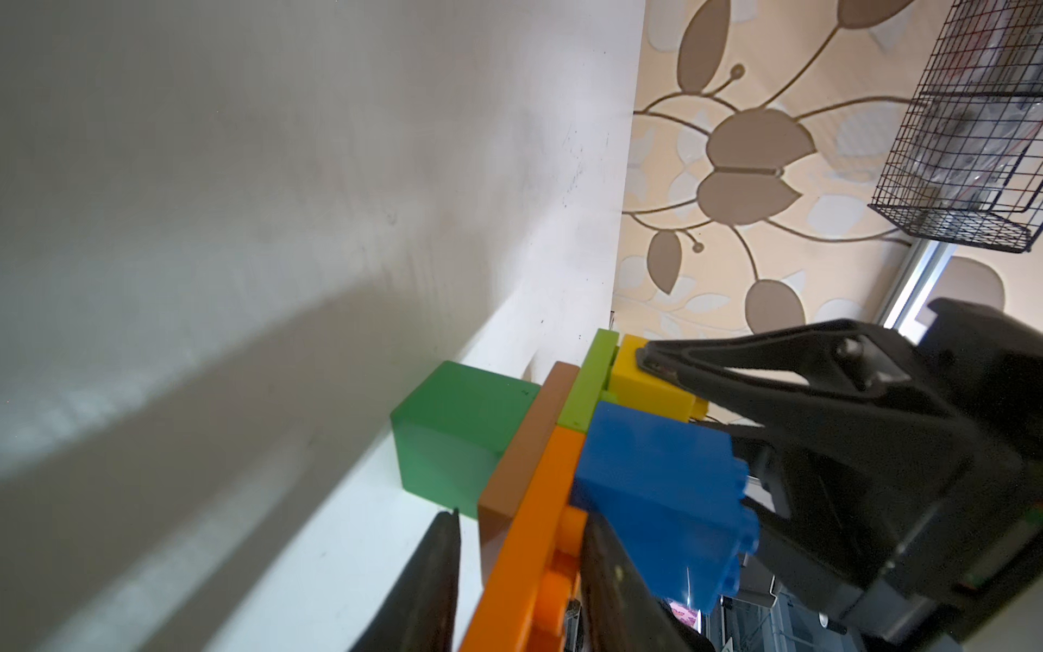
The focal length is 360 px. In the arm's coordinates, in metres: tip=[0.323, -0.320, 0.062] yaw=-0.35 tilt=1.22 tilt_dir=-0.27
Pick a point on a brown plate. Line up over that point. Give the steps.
Brown plate: pixel (527, 451)
Spot straight below the gripper: (376, 481)
Offset right in the picture ≈ 0.012 m
Offset up in the picture ≈ 0.015 m
Picture right, in the arm's axes = (cos(yaw), sin(yaw)) = (cos(-0.35), sin(-0.35)) = (0.939, -0.343)
Picture up, in the arm's axes = (-sin(yaw), cos(yaw)) = (0.343, 0.939)
Move = offset right × picture right + offset up × picture up = 0.012 × (0.939, -0.343) + 0.015 × (0.343, 0.939) = (0.016, 0.010) m
Goal = tip + move = (0.323, -0.320) + (0.016, 0.010) = (0.339, -0.310) m
Length of the move = √(0.016² + 0.010²) = 0.019 m
Lined up already (within 0.02 m)? 0.019 < 0.02, so yes
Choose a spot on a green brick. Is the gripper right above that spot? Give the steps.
Green brick: pixel (458, 428)
Spot straight below the gripper: (376, 481)
Offset right in the picture ≈ 0.014 m
Offset up in the picture ≈ 0.015 m
Picture right, in the arm's axes = (cos(yaw), sin(yaw)) = (cos(-0.35), sin(-0.35)) = (0.939, -0.343)
Picture up, in the arm's axes = (-sin(yaw), cos(yaw)) = (0.343, 0.939)
Move = offset right × picture right + offset up × picture up = 0.014 × (0.939, -0.343) + 0.015 × (0.343, 0.939) = (0.018, 0.009) m
Goal = tip + move = (0.323, -0.320) + (0.018, 0.009) = (0.341, -0.311) m
Length of the move = √(0.018² + 0.009²) = 0.02012 m
Lined up (within 0.02 m)? 0.02012 ≥ 0.02, so no
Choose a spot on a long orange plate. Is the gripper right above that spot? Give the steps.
Long orange plate: pixel (531, 541)
Spot straight below the gripper: (376, 481)
Offset right in the picture ≈ -0.012 m, after correcting for the viewing angle (in raw pixels, the point is right of the landing spot)
Offset up in the picture ≈ 0.014 m, after correcting for the viewing angle (in raw pixels, the point is below the landing spot)
Picture right, in the arm's axes = (cos(yaw), sin(yaw)) = (cos(-0.35), sin(-0.35)) = (0.939, -0.343)
Picture up, in the arm's axes = (-sin(yaw), cos(yaw)) = (0.343, 0.939)
Move = offset right × picture right + offset up × picture up = -0.012 × (0.939, -0.343) + 0.014 × (0.343, 0.939) = (-0.006, 0.017) m
Goal = tip + move = (0.323, -0.320) + (-0.006, 0.017) = (0.317, -0.303) m
Length of the move = √((-0.006)² + 0.017²) = 0.018 m
Lined up (within 0.02 m)? 0.018 < 0.02, so yes
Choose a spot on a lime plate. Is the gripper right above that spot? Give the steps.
Lime plate: pixel (593, 377)
Spot straight below the gripper: (376, 481)
Offset right in the picture ≈ 0.051 m
Offset up in the picture ≈ 0.018 m
Picture right, in the arm's axes = (cos(yaw), sin(yaw)) = (cos(-0.35), sin(-0.35)) = (0.939, -0.343)
Picture up, in the arm's axes = (-sin(yaw), cos(yaw)) = (0.343, 0.939)
Move = offset right × picture right + offset up × picture up = 0.051 × (0.939, -0.343) + 0.018 × (0.343, 0.939) = (0.054, -0.001) m
Goal = tip + move = (0.323, -0.320) + (0.054, -0.001) = (0.377, -0.321) m
Length of the move = √(0.054² + (-0.001)²) = 0.054 m
Lined up (within 0.02 m)? 0.054 ≥ 0.02, so no
